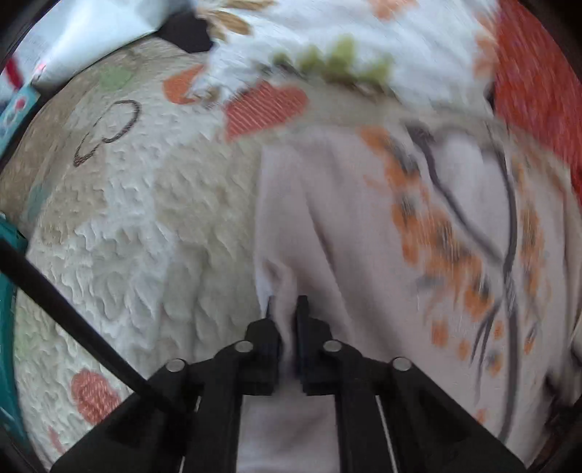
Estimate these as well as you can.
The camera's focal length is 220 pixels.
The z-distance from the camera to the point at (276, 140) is 16.9 cm.
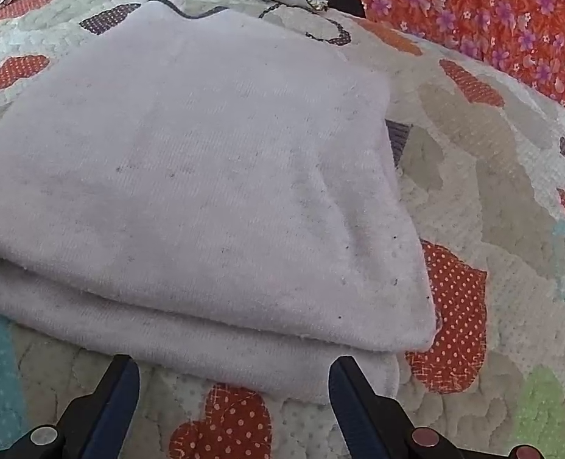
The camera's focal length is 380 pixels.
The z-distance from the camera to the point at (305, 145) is 16.3 cm.
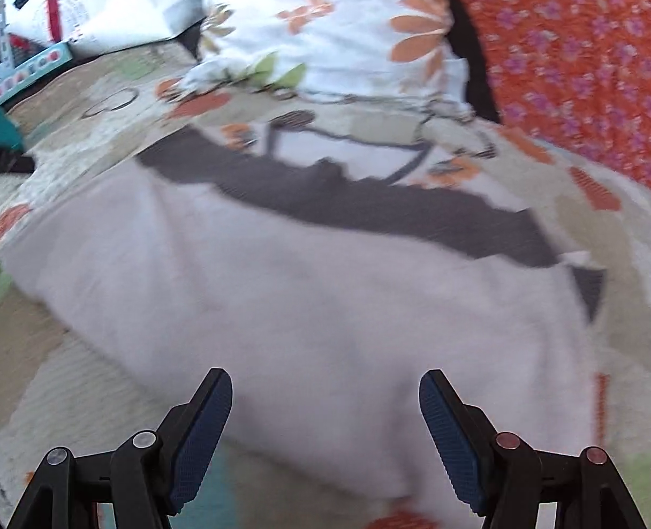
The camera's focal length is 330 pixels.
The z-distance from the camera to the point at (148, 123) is 37.5 cm.
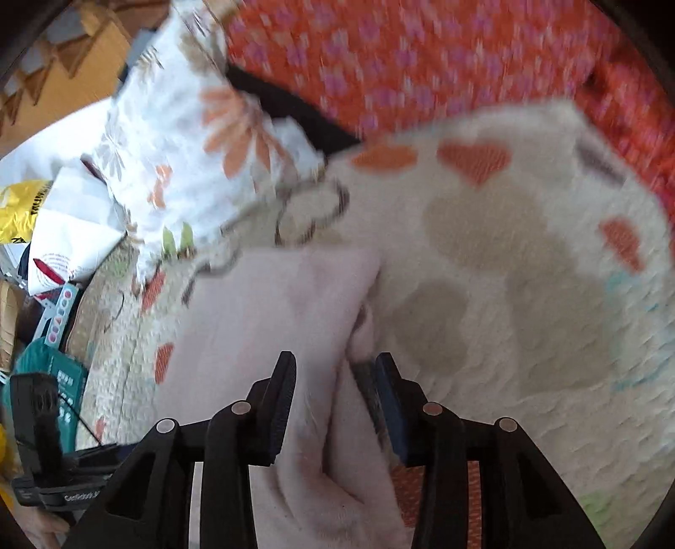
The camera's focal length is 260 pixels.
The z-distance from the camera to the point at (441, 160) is 24.7 cm.
